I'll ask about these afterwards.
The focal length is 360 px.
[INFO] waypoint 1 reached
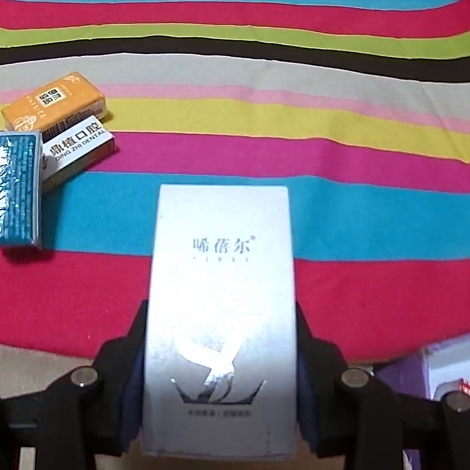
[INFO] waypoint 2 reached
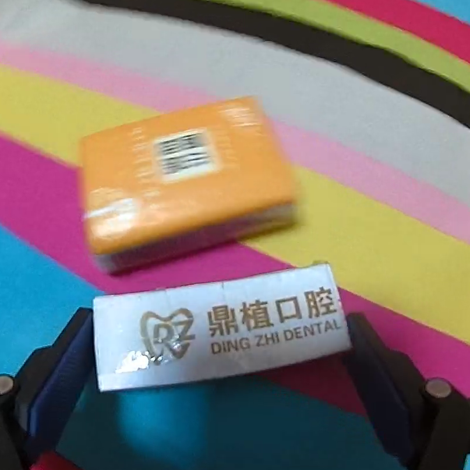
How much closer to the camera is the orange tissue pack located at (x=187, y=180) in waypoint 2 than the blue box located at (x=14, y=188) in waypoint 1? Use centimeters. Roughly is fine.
6

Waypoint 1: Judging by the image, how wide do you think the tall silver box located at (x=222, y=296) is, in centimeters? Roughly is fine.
4

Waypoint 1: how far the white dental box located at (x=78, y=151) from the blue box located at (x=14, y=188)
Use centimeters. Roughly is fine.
6

